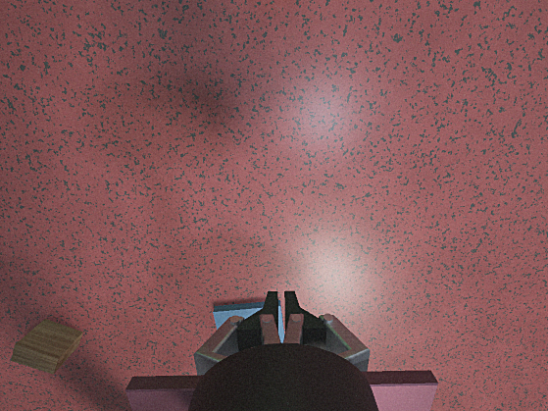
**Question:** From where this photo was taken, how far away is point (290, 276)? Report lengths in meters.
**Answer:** Around 0.275 meters

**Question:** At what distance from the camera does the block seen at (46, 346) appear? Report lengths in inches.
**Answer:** Around 10.8 inches

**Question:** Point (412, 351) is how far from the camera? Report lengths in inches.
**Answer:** Around 12.0 inches

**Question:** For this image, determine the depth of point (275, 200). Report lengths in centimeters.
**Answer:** Around 24.8 centimeters

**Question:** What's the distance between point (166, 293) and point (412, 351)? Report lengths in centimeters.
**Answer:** Around 30.4 centimeters

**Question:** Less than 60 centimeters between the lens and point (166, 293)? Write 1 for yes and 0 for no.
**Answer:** 1

